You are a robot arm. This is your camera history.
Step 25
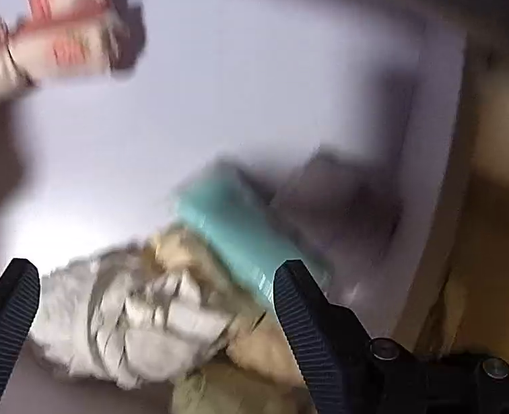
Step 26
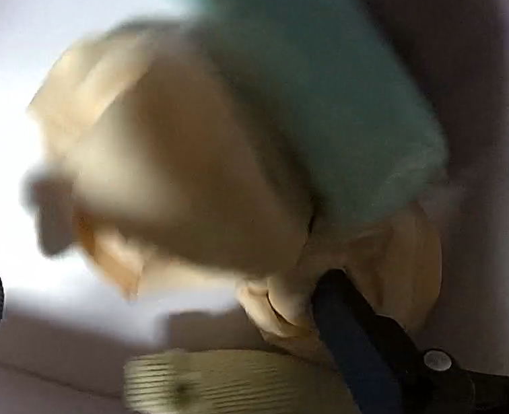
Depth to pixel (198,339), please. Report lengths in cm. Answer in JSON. {"result_cm": 18.6}
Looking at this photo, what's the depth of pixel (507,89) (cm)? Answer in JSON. {"result_cm": 16.0}
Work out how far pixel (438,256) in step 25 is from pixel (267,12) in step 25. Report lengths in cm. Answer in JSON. {"result_cm": 21.0}
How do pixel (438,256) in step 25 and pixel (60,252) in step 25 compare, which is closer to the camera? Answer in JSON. {"result": "pixel (438,256) in step 25"}
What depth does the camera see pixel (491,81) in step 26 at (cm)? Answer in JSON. {"result_cm": 15.6}
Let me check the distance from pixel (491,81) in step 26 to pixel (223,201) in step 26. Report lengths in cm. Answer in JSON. {"result_cm": 13.3}
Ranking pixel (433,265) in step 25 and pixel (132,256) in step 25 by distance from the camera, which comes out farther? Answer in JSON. {"result": "pixel (132,256) in step 25"}
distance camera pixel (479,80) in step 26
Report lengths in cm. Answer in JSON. {"result_cm": 15.4}
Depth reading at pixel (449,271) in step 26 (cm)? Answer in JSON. {"result_cm": 17.8}
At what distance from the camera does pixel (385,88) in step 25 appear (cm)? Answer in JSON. {"result_cm": 29.9}
